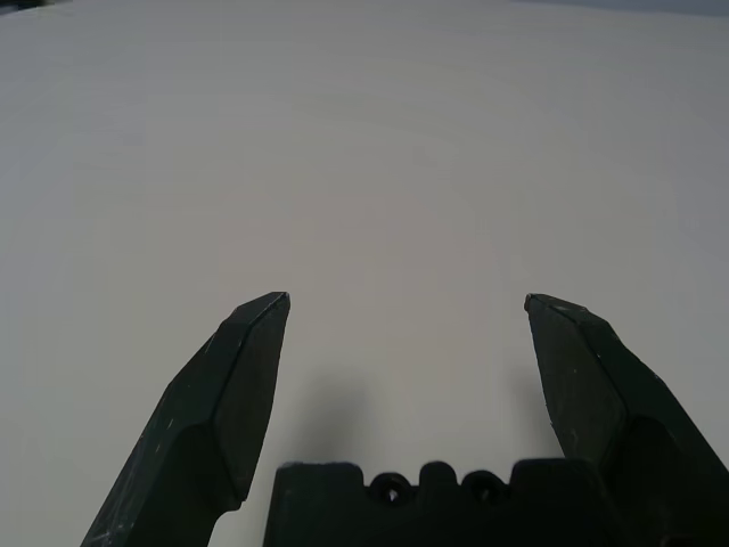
sensor-to-surface at [684, 317] distance (centimetres) ... 19.8
depth at the surface at [157, 313] (centimetres) ... 19.2
distance from camera to the surface at [458, 294] (centimetres) ... 20.7
direct distance the surface at [371, 163]–the surface at [473, 64] (centimetres) ... 26.9
larger camera distance the surface at [371, 163] or the surface at [473, 64] ... surface at [473, 64]
farthest of the surface at [664, 89] and the surface at [313, 431] ... surface at [664, 89]
